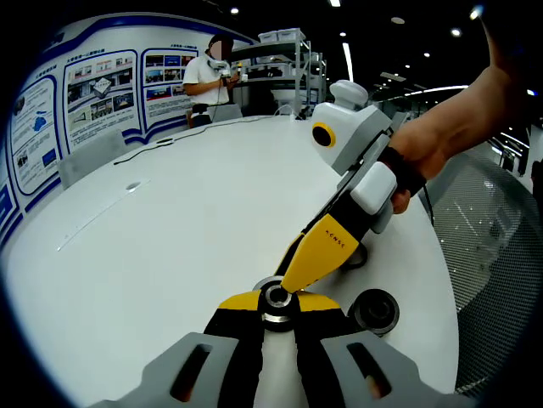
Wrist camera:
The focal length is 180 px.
[INFO] pixel (305, 78) or the small metal wheel @ (277, 298) farther away: Pixel (305, 78).
[INFO] lens-to-pixel (380, 236) distance: 20 centimetres.
[INFO] est. distance the small metal wheel @ (277, 298) to pixel (191, 269): 10 centimetres.
[INFO] camera depth of pixel (222, 299): 14 centimetres.
